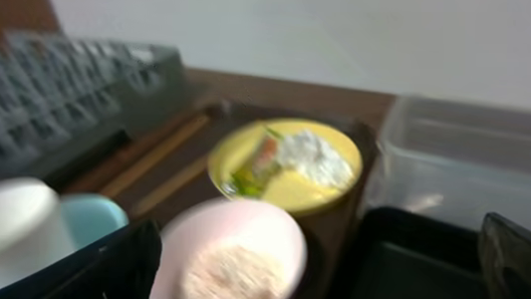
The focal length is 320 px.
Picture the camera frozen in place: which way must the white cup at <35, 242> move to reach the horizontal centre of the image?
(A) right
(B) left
A

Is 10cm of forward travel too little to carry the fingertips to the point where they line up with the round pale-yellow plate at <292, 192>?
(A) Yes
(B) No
A

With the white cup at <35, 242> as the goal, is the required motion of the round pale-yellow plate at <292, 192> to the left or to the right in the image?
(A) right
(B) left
B

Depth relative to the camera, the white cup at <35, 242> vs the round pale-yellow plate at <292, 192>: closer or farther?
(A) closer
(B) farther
A

